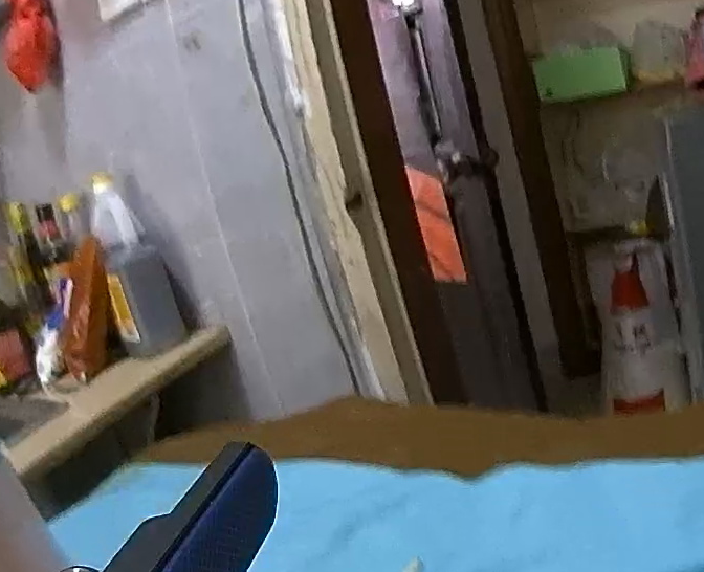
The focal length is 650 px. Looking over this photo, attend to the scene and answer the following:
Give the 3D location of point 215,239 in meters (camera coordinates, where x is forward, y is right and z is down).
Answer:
(0.868, -0.189, -0.061)

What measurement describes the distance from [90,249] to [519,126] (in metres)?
1.304

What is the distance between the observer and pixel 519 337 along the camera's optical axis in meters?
1.428

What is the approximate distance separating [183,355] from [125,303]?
11.0 cm

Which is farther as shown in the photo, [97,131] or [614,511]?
[97,131]

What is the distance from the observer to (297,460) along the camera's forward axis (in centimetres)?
41.6

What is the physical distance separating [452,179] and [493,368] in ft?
1.484

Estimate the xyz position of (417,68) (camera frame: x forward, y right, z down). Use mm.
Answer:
(1379, 131, -482)

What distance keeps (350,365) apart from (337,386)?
0.040 meters

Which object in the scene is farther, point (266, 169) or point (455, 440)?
point (266, 169)

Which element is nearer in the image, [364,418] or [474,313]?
[364,418]

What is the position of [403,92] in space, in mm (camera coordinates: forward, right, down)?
(1424, 106, -438)

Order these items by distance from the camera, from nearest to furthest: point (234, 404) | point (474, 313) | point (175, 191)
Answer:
point (175, 191)
point (234, 404)
point (474, 313)

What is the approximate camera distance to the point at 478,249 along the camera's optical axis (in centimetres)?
142.0

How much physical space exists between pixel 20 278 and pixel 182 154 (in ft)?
1.264

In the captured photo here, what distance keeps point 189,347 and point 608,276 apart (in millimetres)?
1425

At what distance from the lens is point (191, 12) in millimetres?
771

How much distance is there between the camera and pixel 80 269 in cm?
85.6

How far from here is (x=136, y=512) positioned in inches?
16.60

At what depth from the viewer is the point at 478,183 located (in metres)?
1.374

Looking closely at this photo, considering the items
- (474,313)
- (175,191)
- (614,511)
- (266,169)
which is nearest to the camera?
(614,511)

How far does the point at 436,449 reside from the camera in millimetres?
388

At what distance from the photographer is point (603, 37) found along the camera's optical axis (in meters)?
1.722
